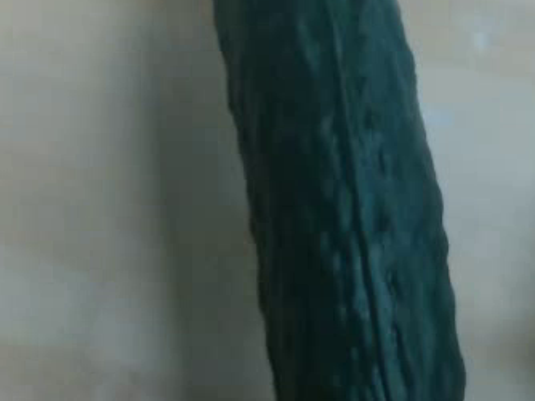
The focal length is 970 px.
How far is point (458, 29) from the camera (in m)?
0.246
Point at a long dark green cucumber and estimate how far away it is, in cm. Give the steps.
Position in the image: (319, 60)
Opposite edges: (259, 284), (446, 254)
Size in the image = √((446 - 259)² + (284 - 254)²) = 189 px
True size ≈ 3.1 cm
Distance = focal length × true size / size in the image = 970 × 3.1 / 189 = 15.9 cm
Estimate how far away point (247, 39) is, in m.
0.166
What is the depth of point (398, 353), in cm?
14.9
